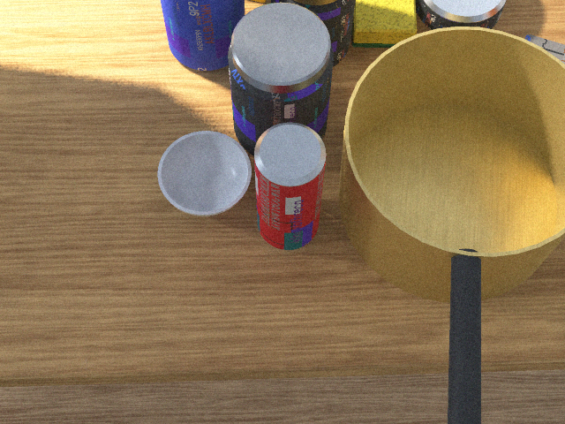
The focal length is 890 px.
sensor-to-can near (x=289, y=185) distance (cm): 64.3
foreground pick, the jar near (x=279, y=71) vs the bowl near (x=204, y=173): jar
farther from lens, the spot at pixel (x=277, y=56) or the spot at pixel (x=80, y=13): spot at pixel (x=80, y=13)
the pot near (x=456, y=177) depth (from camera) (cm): 78.8
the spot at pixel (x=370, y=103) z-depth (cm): 75.7
